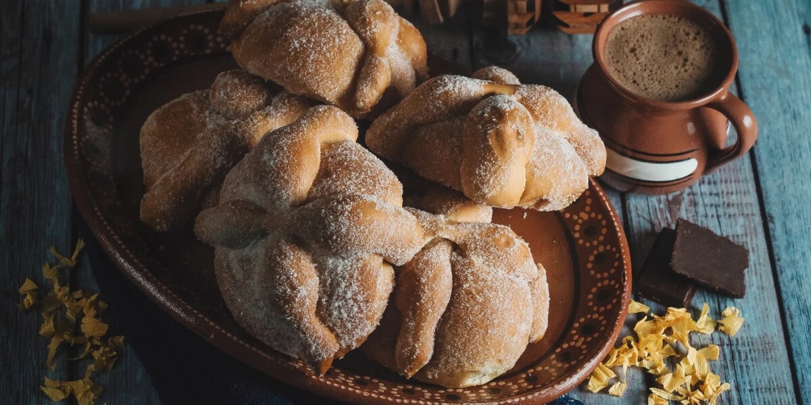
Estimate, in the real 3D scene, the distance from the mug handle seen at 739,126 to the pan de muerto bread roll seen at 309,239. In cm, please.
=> 24.2 cm.
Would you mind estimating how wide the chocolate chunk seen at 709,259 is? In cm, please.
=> 2.9 cm.
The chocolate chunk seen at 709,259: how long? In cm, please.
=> 4.8 cm.
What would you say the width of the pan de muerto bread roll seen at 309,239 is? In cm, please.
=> 11.6 cm.
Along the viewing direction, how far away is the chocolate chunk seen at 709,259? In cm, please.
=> 66.3 cm.
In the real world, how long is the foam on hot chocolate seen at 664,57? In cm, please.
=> 6.5 cm.
